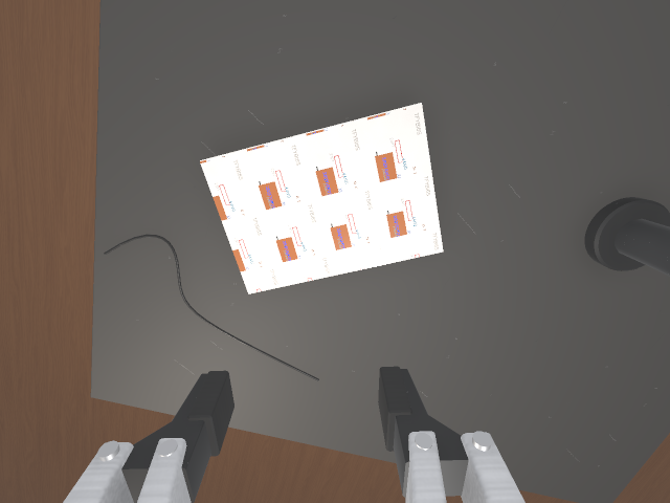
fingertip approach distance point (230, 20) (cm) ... 32.8
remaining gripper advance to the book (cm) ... 28.2
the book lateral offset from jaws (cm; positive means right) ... 0.9
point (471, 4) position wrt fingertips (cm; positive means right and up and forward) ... 15.5, 19.0, 32.0
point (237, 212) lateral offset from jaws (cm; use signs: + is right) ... -9.7
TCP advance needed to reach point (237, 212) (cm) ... 28.5
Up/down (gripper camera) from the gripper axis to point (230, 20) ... up
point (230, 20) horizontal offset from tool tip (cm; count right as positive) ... -9.3
